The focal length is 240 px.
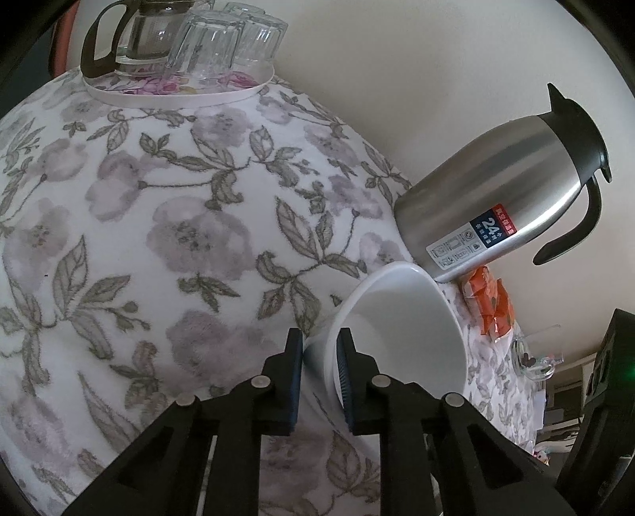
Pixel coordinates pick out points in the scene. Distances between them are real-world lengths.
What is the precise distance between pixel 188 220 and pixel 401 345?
0.177 m

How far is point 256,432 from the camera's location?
6.0cm

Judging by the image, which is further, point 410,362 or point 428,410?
point 410,362

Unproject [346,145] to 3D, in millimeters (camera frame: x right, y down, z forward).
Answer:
(38, -162, 278)

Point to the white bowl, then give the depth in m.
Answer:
(401,329), 0.169 m

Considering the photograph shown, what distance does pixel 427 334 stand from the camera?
0.157 m

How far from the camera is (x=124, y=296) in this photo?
10.5cm

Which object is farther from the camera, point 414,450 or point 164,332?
point 164,332

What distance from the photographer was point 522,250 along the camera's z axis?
0.336 metres

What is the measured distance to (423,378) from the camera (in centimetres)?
15.3

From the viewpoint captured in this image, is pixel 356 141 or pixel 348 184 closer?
pixel 348 184

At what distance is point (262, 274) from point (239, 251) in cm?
2.2

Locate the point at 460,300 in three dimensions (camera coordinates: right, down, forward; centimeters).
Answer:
(19.0, 3.6, 28.0)

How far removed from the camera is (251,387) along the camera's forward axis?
0.249 feet

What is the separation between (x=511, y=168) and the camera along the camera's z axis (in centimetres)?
14.7

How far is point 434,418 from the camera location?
0.061 metres

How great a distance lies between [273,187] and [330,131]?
149 mm

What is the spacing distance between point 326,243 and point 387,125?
24.2 cm

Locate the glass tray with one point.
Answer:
[178, 91]
